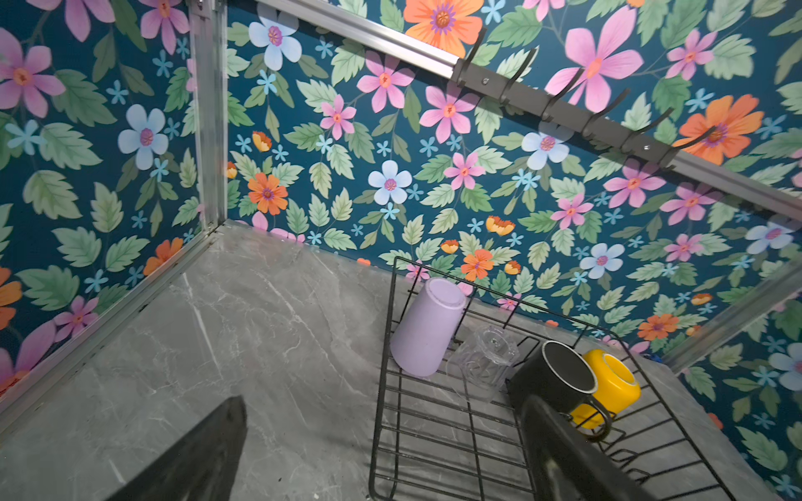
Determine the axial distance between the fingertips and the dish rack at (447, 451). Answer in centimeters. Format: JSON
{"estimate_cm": 16.6}
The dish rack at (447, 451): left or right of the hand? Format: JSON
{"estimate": "right"}
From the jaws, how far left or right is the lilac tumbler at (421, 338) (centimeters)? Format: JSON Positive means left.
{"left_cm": -5.6}
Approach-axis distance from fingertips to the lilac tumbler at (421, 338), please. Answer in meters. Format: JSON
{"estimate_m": 0.245}
